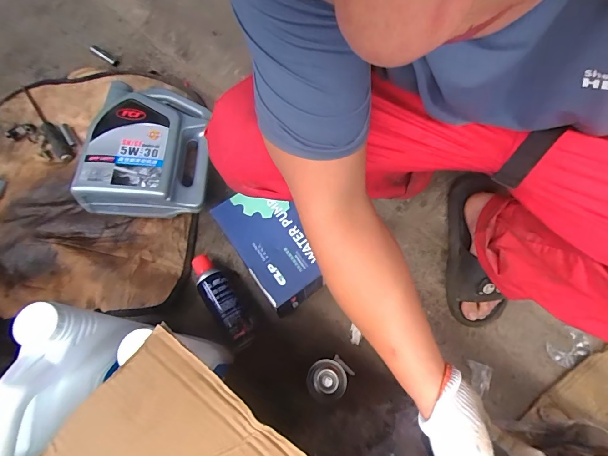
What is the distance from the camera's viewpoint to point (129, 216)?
0.717 m

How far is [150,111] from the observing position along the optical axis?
26.96 inches

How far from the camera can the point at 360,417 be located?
615mm

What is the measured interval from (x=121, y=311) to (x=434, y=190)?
0.649 metres

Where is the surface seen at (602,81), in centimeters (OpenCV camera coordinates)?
(19.9, -9.8, 23.4)

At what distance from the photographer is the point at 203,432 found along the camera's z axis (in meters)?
0.346

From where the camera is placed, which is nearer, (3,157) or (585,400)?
(585,400)

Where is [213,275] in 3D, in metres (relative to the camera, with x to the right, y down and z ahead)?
(-0.168, 0.087, 0.649)

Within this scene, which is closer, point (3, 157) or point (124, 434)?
point (124, 434)

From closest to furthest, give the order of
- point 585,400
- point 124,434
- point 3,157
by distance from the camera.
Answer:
point 124,434 < point 585,400 < point 3,157

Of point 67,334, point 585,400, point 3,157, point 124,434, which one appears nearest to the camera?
point 124,434

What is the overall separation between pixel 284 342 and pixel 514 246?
0.431 meters

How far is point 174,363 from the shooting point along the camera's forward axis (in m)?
0.366

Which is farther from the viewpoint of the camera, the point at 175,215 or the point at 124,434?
the point at 175,215

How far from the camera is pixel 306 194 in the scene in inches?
12.75

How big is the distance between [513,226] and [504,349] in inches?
9.98

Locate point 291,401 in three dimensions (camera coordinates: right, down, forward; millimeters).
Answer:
(-21, 309, 626)

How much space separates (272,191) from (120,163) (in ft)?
1.266

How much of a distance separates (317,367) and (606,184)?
0.405 m

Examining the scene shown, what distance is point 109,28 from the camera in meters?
0.935

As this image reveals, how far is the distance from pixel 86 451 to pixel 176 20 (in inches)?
36.65

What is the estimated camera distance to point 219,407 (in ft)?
1.164

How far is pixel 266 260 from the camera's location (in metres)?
0.596
